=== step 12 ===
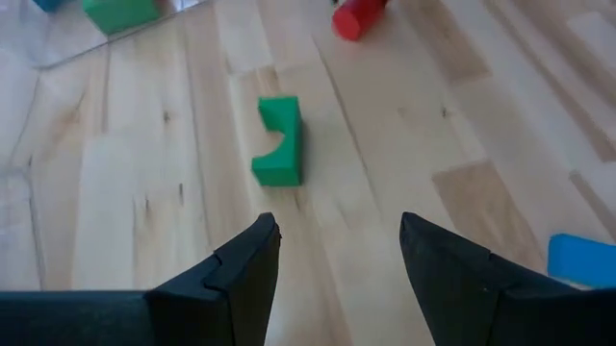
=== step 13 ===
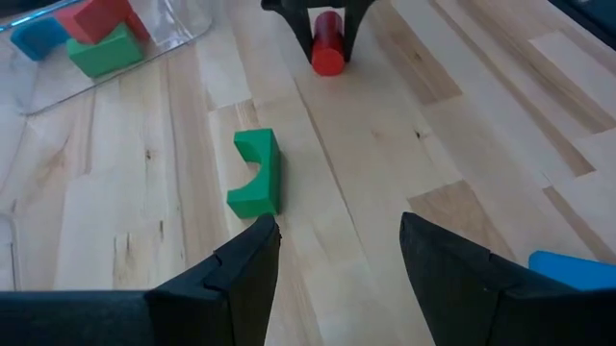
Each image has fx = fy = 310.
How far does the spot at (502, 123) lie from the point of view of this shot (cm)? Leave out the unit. 24.8
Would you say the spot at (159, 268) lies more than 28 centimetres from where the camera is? No.
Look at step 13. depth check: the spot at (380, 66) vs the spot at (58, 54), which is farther spot at (58, 54)
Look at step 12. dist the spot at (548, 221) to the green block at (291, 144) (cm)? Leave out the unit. 17.7
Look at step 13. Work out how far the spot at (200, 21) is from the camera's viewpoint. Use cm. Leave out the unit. 36.9
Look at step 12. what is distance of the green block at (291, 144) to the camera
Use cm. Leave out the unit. 21.3
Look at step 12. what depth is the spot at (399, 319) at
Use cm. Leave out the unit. 18.5
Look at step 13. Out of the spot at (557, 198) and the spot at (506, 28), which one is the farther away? spot at (506, 28)
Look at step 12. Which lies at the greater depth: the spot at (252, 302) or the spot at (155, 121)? spot at (155, 121)
